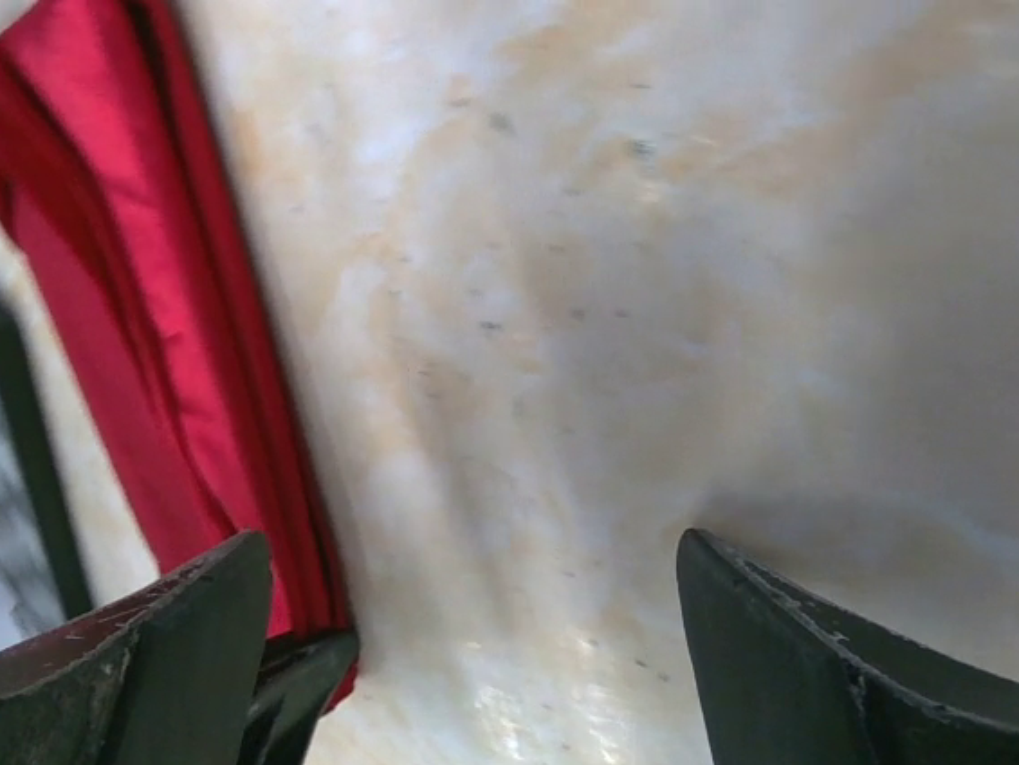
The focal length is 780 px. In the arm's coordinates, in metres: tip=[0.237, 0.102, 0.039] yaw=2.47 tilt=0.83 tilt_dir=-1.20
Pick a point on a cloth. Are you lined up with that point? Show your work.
Cloth: pixel (67, 98)
Going straight down, the gripper lands at: (571, 488)
Offset right in the image ≈ -0.179 m
Offset up in the image ≈ 0.069 m
Image right, in the arm's axes = (cos(yaw), sin(yaw)) = (cos(2.47), sin(2.47)) = (-0.783, 0.622)
Image up, in the arm's axes = (-sin(yaw), cos(yaw)) = (-0.622, -0.783)
Move = offset right * image right + offset up * image up = -0.179 * (-0.783, 0.622) + 0.069 * (-0.622, -0.783) = (0.097, -0.165) m
New position = tip + move = (0.237, 0.102) + (0.097, -0.165) = (0.334, -0.063) m
Length of the move = sqrt(0.097^2 + (-0.165)^2) = 0.191 m
Lined up (within 0.02 m)? 0.191 >= 0.02, so no
